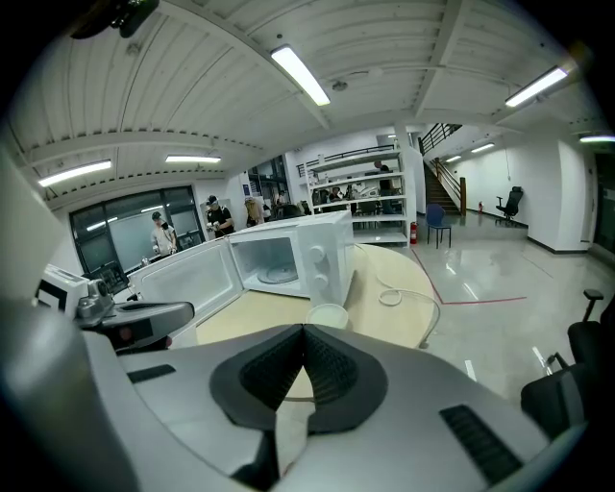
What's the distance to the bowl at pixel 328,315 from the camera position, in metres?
The depth is 0.338 metres.
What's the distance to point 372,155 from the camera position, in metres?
The depth is 2.283 metres.
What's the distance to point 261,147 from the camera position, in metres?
The depth is 3.390 metres.
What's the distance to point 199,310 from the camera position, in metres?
The depth is 0.432 metres.
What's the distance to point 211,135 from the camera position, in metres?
The depth is 2.151 metres.
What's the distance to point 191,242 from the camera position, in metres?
The depth is 3.838 metres.
